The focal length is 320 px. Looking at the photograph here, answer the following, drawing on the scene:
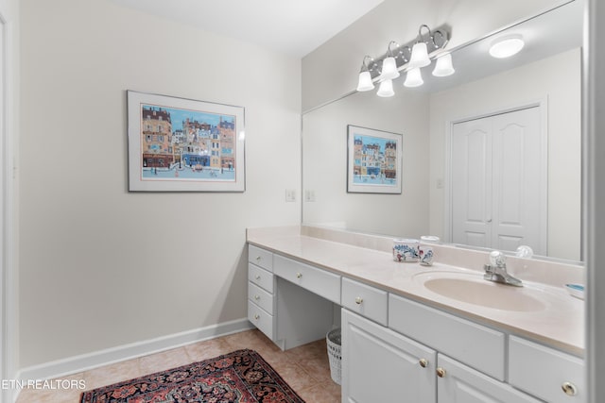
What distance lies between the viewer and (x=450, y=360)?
107 centimetres

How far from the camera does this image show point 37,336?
190 cm

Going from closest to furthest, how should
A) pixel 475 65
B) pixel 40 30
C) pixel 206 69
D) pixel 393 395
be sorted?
pixel 393 395, pixel 475 65, pixel 40 30, pixel 206 69

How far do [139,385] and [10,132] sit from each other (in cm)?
157

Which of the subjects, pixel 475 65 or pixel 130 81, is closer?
pixel 475 65

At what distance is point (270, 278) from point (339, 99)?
1.45 meters

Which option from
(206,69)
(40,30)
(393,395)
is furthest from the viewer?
(206,69)

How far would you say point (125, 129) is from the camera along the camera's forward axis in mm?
2111

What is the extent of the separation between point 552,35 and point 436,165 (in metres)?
0.73

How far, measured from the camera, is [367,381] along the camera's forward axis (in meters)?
1.39

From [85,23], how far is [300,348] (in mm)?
2595

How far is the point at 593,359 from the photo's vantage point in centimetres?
29

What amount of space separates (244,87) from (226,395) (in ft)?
7.13

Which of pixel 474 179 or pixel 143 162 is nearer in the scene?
pixel 474 179

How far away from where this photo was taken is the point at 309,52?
2.75 m

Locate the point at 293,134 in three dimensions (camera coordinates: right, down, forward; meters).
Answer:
(-0.08, -0.60, 2.84)

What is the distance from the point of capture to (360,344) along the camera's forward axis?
4.68 ft

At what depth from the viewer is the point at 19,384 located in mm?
1811

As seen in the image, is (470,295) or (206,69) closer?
(470,295)

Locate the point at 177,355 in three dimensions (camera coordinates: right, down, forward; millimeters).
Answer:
(-875, 1076, 2211)

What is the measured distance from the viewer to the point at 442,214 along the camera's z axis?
1.76 meters

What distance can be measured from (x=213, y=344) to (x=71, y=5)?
8.00 feet

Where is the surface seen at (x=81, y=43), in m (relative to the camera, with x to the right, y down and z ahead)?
(-1.38, -0.99, 1.99)
